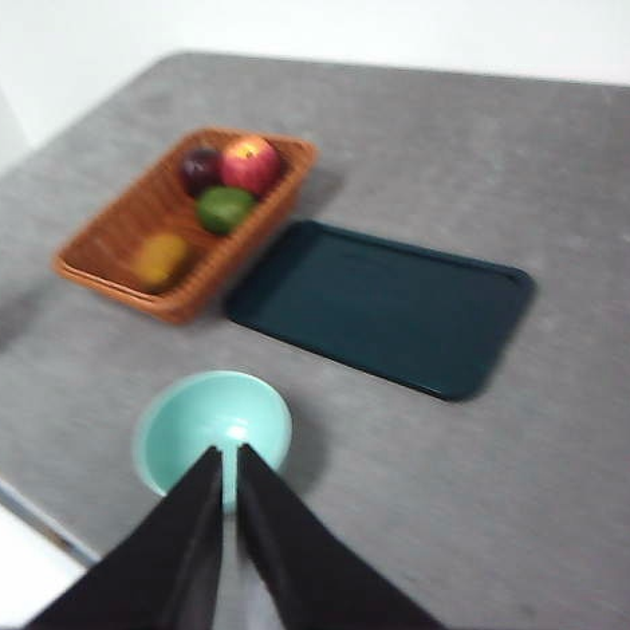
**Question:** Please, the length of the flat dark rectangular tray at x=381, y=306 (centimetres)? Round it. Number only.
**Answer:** 27

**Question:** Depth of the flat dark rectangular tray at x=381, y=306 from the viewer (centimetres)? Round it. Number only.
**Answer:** 58

